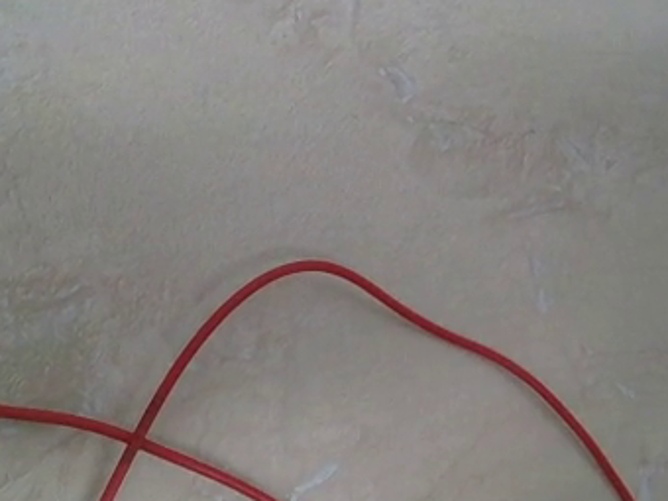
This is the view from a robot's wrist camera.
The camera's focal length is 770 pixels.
The real-world distance between the spot at (448, 423) and the spot at (496, 197) is approximately 0.079 m.
From the viewpoint of this photo, the spot at (496, 197) is 0.266 m away.
The camera is separated from the spot at (511, 28) by 0.284 m.
Between the spot at (105, 187) and the spot at (478, 189), the one that lies farther from the camera is the spot at (478, 189).
Comparing how far the spot at (38, 417) and the spot at (448, 423) are from the camera, the farther is the spot at (448, 423).
